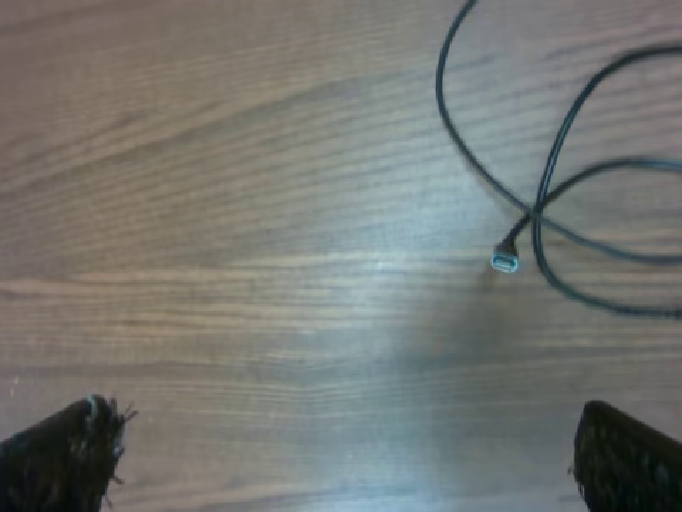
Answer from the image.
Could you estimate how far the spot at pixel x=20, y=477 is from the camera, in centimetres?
approximately 6.6 cm

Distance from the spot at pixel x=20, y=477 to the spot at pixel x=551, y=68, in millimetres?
approximately 318 mm

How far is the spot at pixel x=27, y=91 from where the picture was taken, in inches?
approximately 15.0 in

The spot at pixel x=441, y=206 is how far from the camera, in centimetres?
approximately 30.2 cm

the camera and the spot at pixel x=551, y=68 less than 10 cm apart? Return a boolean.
false

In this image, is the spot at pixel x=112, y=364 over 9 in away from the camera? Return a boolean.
true

